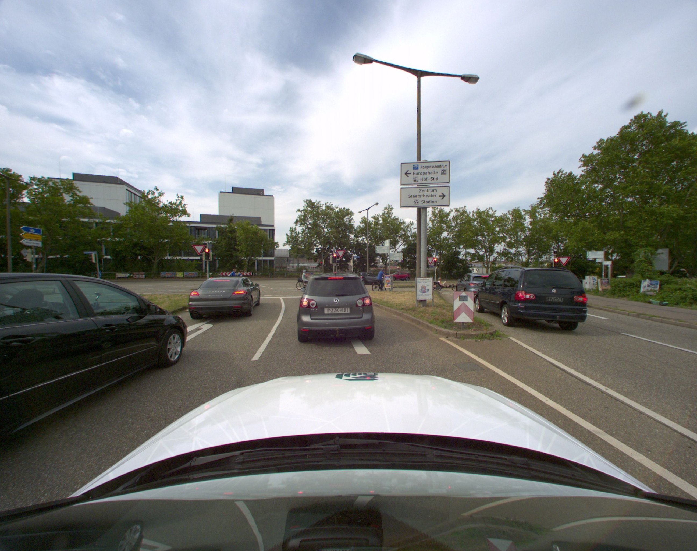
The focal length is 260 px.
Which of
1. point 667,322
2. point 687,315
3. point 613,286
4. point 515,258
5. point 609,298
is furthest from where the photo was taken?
point 515,258

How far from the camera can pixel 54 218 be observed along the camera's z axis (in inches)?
1220

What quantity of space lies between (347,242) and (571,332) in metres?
37.5

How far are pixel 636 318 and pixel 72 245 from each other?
54829mm

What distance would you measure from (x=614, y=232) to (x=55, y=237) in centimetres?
6930

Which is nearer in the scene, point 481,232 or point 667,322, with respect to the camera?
point 667,322

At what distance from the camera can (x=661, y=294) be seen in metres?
13.6

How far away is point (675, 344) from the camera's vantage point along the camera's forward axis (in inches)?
231

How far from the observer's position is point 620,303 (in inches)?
542

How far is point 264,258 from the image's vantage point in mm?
60290

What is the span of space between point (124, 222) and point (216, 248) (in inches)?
424

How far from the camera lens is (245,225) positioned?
38843mm

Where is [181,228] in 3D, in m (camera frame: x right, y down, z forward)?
(-23.86, -6.25, 36.09)

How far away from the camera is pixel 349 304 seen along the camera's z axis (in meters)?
5.56

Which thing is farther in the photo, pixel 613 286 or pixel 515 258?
pixel 515 258

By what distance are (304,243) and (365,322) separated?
1541 inches

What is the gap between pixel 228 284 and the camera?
911cm

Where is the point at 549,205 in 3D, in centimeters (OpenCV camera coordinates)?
(3083, -1054, 4104)

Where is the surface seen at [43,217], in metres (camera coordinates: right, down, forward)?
(-36.34, -6.56, 30.57)

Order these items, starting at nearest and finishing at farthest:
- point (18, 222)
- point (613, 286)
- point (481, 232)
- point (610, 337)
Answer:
point (610, 337), point (613, 286), point (18, 222), point (481, 232)

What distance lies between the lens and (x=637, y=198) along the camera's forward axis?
98.0 ft

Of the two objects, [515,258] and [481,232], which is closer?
[481,232]

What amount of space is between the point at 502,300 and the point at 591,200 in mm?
36740
